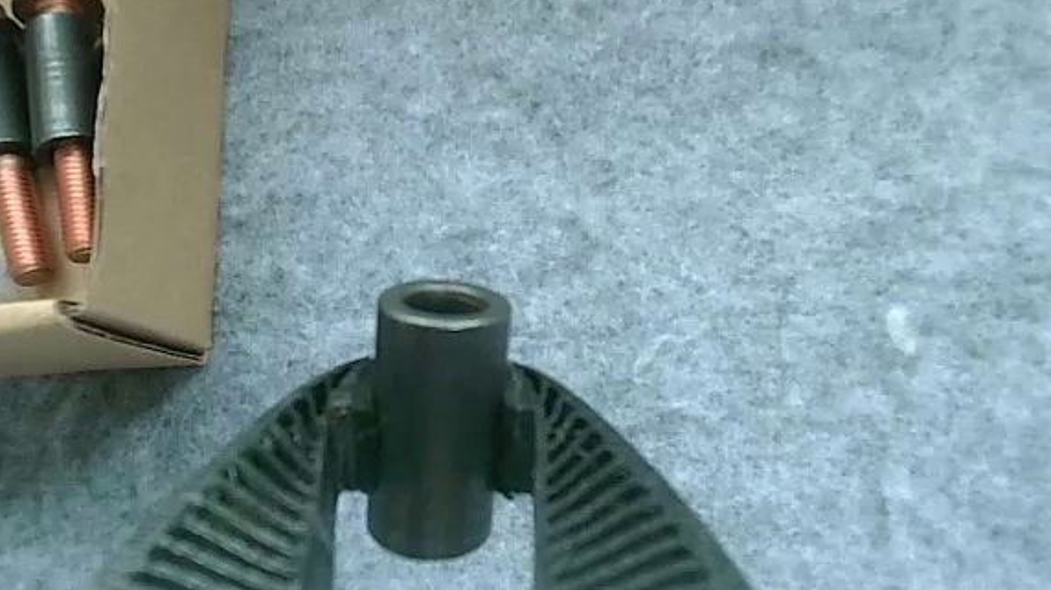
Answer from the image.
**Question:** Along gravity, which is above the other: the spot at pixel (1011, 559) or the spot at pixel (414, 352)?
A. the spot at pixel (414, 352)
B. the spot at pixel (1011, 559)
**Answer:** A

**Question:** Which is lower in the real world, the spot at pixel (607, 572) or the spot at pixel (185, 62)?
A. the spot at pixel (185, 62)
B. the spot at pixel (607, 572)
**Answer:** A

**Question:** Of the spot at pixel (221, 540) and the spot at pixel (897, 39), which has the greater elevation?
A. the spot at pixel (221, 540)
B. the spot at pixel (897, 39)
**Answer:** A

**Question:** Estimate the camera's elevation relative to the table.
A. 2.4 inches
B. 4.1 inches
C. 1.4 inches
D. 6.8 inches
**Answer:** D

